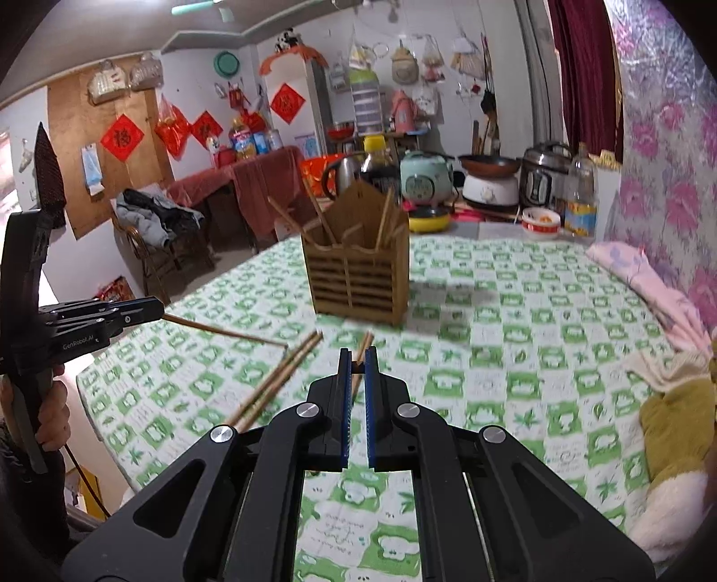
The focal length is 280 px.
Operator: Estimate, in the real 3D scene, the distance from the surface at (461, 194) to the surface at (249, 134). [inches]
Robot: Around 62.7 in
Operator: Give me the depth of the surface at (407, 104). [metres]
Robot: Around 1.841 m
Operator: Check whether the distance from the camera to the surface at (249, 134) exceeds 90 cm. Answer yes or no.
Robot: Yes
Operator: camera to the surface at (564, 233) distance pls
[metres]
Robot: Around 0.636 m
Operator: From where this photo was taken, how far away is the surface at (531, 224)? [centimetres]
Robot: Around 63.0 cm
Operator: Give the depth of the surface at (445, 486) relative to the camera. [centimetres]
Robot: Around 4.3 cm
